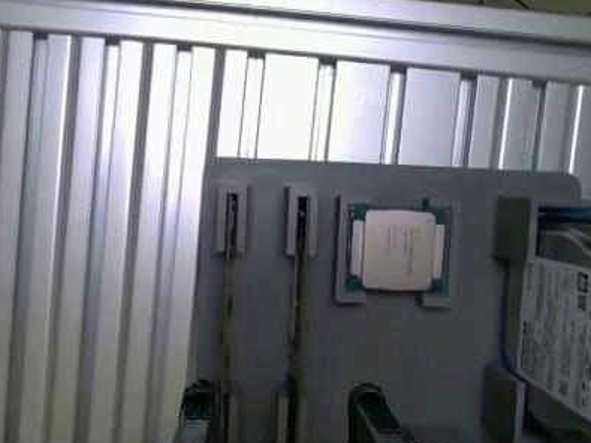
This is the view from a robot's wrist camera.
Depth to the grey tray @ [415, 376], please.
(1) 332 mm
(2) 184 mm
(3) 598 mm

1

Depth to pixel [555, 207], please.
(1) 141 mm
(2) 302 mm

2

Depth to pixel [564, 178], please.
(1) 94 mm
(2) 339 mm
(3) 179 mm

2

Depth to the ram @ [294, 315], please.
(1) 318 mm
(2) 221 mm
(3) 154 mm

1

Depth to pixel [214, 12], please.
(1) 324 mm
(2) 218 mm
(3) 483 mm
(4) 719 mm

1

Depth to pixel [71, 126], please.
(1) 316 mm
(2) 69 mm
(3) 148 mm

1

